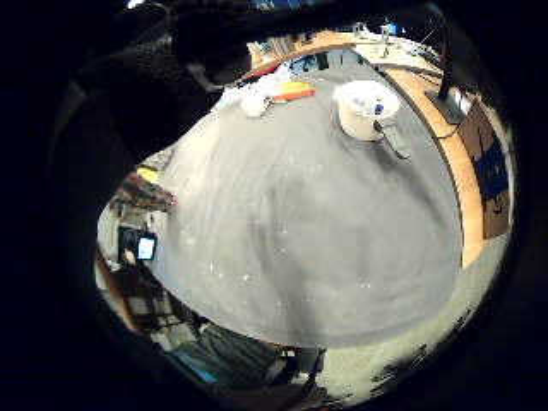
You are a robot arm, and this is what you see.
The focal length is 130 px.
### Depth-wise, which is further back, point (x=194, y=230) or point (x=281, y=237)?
Point (x=194, y=230).

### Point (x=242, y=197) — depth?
28 cm.

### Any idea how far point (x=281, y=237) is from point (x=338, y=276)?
12 cm.

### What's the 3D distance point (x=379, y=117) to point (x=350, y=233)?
20 cm.

